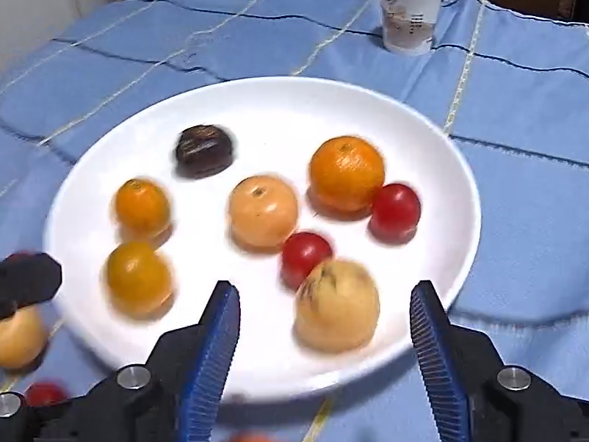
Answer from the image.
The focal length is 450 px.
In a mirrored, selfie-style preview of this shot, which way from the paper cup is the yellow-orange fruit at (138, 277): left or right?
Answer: right
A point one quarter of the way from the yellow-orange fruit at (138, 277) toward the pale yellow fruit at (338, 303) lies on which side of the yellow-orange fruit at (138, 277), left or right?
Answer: right
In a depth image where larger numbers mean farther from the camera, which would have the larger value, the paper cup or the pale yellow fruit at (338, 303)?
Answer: the paper cup
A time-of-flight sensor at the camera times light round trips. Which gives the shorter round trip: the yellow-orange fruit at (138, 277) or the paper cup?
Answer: the yellow-orange fruit
